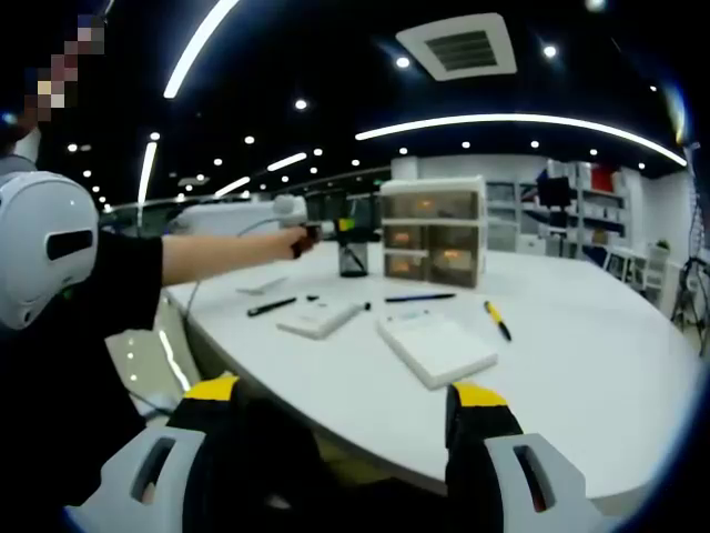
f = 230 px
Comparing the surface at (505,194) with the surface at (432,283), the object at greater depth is the surface at (505,194).
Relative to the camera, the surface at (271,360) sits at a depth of 0.24 meters.
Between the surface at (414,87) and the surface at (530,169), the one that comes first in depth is the surface at (414,87).
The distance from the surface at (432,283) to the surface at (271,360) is 0.37 meters.
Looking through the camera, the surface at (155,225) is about 4.69 meters away.
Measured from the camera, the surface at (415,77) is 2.14 meters away.
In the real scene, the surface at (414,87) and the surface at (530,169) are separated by 3.32 meters, point to point.
